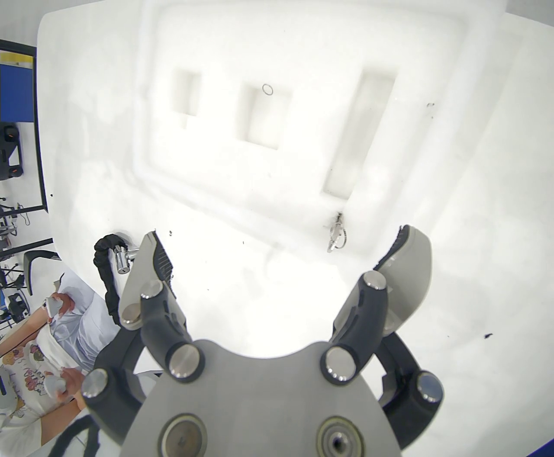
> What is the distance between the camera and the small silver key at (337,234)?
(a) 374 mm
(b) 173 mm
(b) 173 mm
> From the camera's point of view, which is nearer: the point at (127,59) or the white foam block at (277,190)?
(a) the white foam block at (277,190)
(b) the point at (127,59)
(a) the white foam block at (277,190)
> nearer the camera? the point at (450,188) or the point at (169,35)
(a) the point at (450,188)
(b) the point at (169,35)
(a) the point at (450,188)
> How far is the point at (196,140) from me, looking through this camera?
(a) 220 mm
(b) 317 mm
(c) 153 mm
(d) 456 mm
(a) 220 mm
